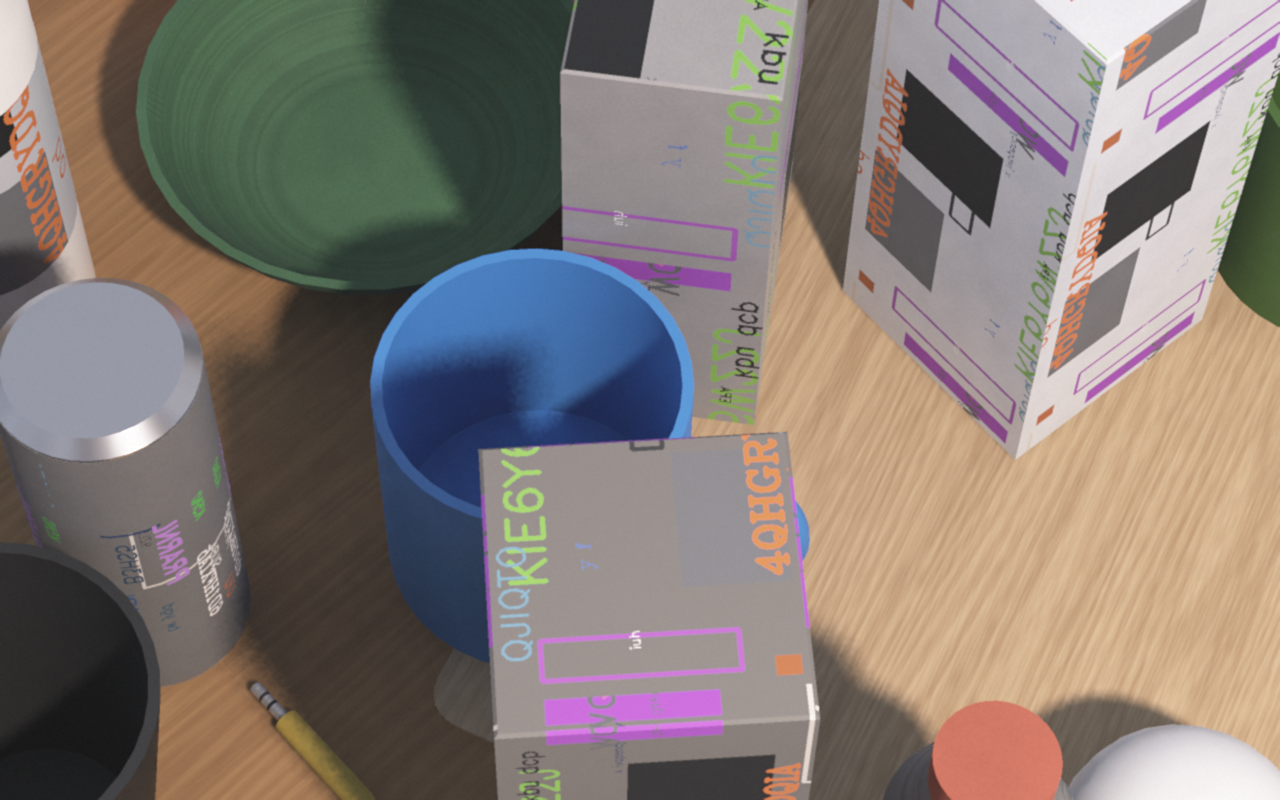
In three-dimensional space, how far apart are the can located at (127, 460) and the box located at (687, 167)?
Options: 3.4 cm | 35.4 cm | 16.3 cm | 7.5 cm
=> 16.3 cm
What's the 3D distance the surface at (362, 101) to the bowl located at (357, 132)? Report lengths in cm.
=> 1.2 cm
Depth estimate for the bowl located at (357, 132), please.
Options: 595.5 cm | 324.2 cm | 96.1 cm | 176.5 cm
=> 96.1 cm
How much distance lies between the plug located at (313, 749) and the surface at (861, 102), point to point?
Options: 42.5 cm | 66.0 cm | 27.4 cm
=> 27.4 cm
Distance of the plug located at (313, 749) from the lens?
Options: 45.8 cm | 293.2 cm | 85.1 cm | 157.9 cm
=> 85.1 cm
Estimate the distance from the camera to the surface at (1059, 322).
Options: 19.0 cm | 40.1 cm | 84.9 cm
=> 84.9 cm
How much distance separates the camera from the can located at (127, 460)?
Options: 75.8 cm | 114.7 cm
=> 75.8 cm
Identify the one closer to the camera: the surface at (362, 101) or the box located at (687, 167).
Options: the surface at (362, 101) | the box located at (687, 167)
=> the box located at (687, 167)
